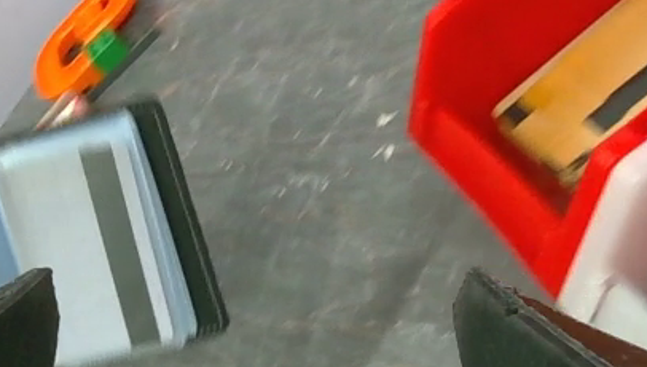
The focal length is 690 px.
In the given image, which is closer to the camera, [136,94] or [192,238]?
[192,238]

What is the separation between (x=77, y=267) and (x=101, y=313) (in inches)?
0.84

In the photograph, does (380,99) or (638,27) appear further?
(380,99)

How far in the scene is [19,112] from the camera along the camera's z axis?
0.719 meters

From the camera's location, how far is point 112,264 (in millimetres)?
269

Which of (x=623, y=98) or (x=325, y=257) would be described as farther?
(x=325, y=257)

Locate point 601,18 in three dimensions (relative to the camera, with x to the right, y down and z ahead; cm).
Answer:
(12.8, -7.6, 33.4)

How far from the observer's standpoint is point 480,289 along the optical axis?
0.136 meters

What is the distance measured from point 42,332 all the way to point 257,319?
0.828ft

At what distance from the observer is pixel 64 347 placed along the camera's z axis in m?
0.271

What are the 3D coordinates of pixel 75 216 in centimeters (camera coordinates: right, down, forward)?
(-9.8, 1.3, 26.3)

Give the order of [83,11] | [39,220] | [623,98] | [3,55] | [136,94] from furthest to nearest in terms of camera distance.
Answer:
[3,55] → [83,11] → [136,94] → [623,98] → [39,220]

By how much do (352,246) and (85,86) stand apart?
37.0 cm

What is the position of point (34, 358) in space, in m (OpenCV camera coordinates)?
(-0.055, 0.033, 0.126)

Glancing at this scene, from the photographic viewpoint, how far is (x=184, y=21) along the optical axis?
0.613 m

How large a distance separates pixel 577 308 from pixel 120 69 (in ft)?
1.616

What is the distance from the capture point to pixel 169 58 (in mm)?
593

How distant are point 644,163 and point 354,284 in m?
0.170

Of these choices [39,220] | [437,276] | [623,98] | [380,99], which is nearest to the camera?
[39,220]

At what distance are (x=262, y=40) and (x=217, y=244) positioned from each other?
176mm

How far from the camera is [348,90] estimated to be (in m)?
0.437

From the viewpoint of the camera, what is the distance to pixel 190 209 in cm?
27.7

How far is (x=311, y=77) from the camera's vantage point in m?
0.467
